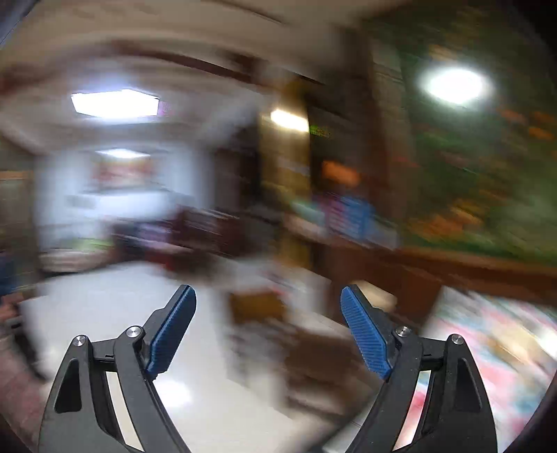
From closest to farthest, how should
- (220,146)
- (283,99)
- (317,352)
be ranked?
(317,352) < (283,99) < (220,146)

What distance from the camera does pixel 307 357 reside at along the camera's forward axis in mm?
762

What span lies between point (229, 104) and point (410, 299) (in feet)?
12.297

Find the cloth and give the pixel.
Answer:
[494, 342]

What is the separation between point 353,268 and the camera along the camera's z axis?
155.4 centimetres

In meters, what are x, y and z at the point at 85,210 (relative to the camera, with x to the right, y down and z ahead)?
(-3.639, -0.359, 3.127)

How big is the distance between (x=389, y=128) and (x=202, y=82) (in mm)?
2623

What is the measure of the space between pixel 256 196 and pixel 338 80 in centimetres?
250.3

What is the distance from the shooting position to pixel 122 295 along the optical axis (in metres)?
2.322

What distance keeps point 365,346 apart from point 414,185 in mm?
1636

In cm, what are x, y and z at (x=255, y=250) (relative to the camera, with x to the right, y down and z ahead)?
(-23.9, 43.6, 416.6)

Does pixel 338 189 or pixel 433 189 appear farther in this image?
pixel 338 189

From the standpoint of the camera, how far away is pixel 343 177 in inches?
80.07

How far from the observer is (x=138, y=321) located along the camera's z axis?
1.813m

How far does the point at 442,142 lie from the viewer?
3.327ft

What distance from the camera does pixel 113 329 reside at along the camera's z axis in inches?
62.56

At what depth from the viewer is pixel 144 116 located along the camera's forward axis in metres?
2.856

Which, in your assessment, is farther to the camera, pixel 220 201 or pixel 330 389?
pixel 220 201
